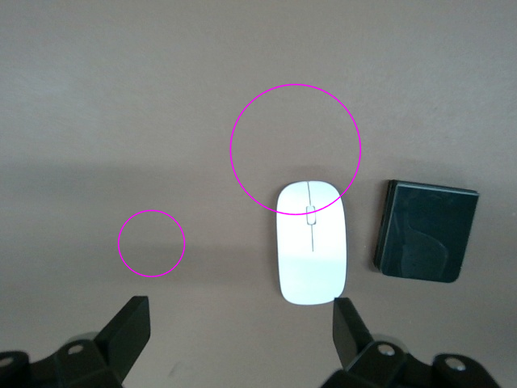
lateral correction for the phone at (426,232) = 15.4 centimeters to the right
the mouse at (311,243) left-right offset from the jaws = 5.2 centimeters to the right
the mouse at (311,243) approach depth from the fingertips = 9.6 centimeters
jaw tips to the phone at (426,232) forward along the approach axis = 10.9 centimeters
